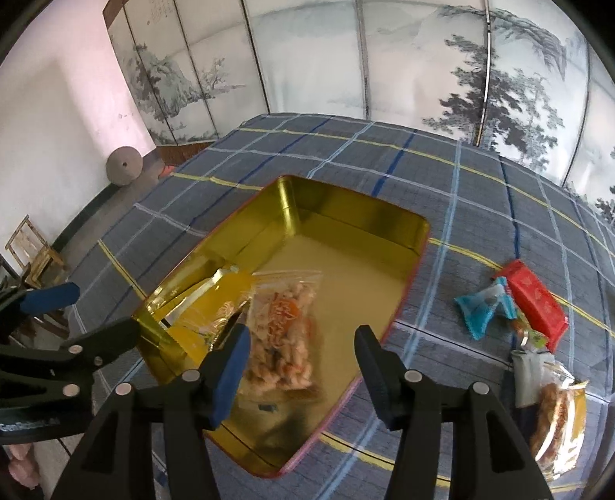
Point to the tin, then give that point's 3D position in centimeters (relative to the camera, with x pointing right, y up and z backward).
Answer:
[344, 213], at (4.1, 4.0, -26.1)

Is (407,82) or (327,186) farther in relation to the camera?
(407,82)

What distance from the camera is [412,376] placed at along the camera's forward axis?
71mm

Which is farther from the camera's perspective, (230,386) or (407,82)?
(407,82)

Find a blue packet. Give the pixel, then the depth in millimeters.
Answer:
[478,307], 168 millimeters

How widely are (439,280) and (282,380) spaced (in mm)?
175

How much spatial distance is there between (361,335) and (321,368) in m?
0.090

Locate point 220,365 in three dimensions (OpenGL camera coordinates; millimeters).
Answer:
(-33, -43, -79)

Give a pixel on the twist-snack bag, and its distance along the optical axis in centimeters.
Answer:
(282, 339), 13.3 centimeters

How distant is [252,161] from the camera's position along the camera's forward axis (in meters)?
0.420

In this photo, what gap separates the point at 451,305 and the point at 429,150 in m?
0.330

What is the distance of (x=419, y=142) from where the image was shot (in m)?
0.414

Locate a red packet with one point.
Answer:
(536, 304)

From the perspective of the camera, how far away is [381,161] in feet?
1.203

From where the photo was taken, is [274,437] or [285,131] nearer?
[274,437]

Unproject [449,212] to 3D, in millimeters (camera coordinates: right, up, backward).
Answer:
(183, 51, -271)

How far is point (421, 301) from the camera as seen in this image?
0.199 m

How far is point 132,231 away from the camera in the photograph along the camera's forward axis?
0.337 metres

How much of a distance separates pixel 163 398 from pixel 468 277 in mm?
261

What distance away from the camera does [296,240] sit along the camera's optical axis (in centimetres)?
26.7

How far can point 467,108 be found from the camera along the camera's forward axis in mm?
641
